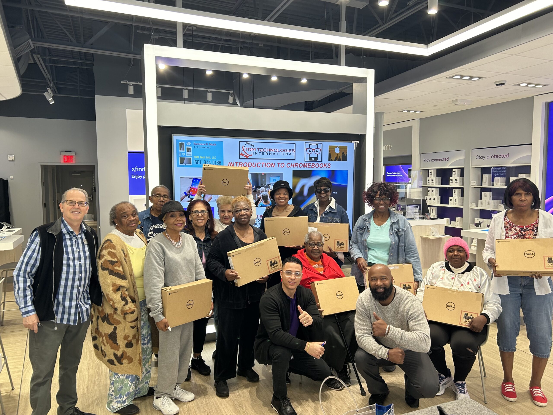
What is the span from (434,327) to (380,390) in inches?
26.8

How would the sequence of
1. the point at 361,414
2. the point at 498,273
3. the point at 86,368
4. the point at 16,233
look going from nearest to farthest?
the point at 361,414 < the point at 498,273 < the point at 86,368 < the point at 16,233

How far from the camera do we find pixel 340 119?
458 cm

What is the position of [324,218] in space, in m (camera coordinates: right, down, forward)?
(0.47, 0.11, 3.74)

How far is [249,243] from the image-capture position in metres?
3.10

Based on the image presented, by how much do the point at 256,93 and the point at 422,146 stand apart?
4.27 m

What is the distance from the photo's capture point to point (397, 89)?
653 cm

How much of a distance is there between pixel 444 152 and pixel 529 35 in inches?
183

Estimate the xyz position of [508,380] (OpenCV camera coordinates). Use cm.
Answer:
(185, 138, 302)

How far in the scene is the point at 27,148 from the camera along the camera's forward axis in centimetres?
937

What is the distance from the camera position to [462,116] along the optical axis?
8.28 metres

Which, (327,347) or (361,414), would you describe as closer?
(361,414)

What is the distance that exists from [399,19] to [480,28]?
9.00 ft

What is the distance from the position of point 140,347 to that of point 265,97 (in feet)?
23.5

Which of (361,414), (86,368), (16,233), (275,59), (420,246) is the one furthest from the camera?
(16,233)

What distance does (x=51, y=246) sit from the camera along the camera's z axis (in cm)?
231

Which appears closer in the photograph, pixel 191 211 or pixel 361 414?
pixel 361 414

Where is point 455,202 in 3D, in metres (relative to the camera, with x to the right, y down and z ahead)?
(4.00, -0.12, 8.50)

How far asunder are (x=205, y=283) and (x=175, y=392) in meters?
0.92

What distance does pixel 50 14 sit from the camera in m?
6.44

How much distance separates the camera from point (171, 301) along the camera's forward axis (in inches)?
99.7

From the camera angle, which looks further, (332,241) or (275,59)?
(275,59)

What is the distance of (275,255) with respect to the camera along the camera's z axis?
3148mm
